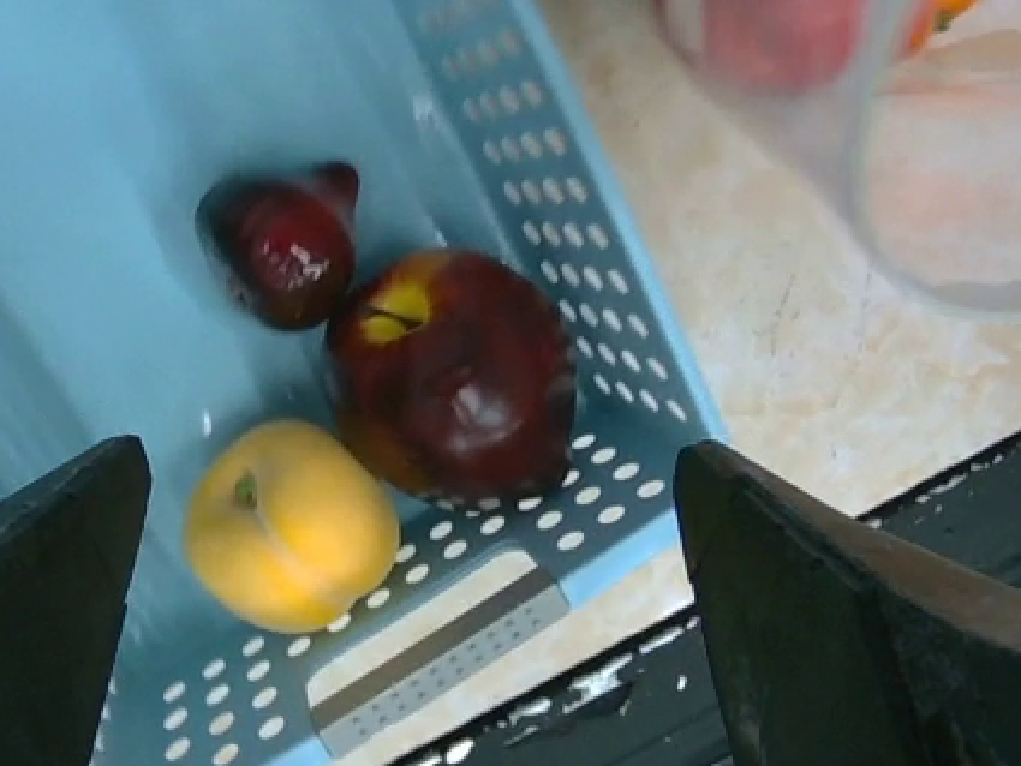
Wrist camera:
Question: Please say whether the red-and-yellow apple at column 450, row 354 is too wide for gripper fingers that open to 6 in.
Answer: Nope.

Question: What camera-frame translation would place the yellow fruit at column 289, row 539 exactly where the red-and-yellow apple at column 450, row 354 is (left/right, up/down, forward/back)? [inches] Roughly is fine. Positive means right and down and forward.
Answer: [+2, -2, +0]

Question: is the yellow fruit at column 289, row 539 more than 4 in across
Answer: Nope.

